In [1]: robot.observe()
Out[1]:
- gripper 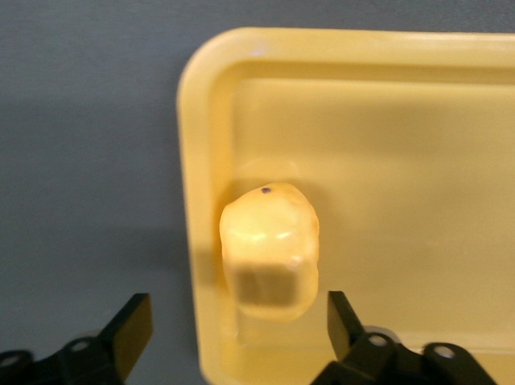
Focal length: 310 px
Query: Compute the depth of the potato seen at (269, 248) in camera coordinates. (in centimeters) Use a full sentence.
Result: From the look of it, the potato seen at (269, 248) is 15.4 centimetres from the camera.
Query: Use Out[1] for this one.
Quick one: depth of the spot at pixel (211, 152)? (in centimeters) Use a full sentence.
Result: The estimated depth of the spot at pixel (211, 152) from the camera is 16.7 centimetres.
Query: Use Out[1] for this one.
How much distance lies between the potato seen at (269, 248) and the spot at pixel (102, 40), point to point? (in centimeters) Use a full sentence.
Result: The vector from the potato seen at (269, 248) to the spot at pixel (102, 40) has a length of 14.3 centimetres.
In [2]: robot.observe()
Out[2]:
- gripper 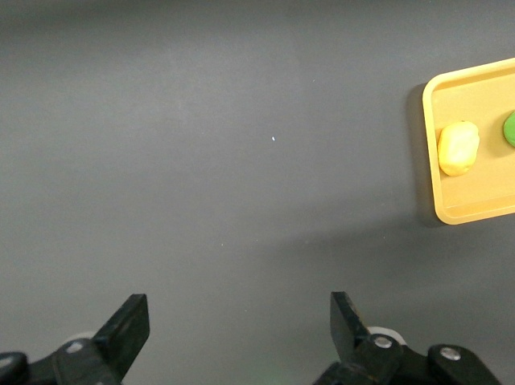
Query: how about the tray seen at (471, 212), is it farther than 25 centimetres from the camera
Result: Yes.
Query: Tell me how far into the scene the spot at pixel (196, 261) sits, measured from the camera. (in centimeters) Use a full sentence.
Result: The z-distance from the camera to the spot at pixel (196, 261) is 58.7 centimetres.
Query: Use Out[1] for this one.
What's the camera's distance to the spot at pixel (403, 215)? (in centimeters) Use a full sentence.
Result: The range from the camera to the spot at pixel (403, 215) is 19.7 centimetres.
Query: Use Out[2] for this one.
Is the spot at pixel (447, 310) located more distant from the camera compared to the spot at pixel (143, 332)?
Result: Yes.
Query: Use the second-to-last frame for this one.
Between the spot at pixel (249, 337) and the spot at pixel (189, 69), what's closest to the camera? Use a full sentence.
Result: Between the spot at pixel (189, 69) and the spot at pixel (249, 337), the nearer to the camera turns out to be the spot at pixel (189, 69).
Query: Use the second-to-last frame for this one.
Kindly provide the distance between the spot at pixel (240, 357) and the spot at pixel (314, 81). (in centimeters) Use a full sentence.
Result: The straight-line distance between the spot at pixel (240, 357) and the spot at pixel (314, 81) is 20.5 centimetres.
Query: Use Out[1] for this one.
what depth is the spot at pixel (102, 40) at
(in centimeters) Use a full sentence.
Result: Relative to the camera, the spot at pixel (102, 40) sits at a depth of 16.7 centimetres.
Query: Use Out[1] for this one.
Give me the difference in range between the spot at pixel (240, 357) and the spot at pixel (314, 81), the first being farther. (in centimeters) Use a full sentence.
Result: The extra depth of the spot at pixel (240, 357) over the spot at pixel (314, 81) is 7.1 centimetres.
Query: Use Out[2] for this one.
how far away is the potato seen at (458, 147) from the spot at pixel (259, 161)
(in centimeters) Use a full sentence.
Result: Between the spot at pixel (259, 161) and the potato seen at (458, 147), the distance is 32.6 centimetres.
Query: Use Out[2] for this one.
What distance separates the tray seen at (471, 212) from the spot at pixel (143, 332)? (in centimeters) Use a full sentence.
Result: The estimated distance from the spot at pixel (143, 332) to the tray seen at (471, 212) is 58.7 centimetres.
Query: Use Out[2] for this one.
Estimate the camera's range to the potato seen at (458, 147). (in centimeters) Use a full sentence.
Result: Looking through the camera, the potato seen at (458, 147) is about 50.1 centimetres away.
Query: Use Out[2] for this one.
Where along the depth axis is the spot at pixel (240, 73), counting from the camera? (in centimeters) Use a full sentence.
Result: The spot at pixel (240, 73) appears at a camera distance of 53.2 centimetres.
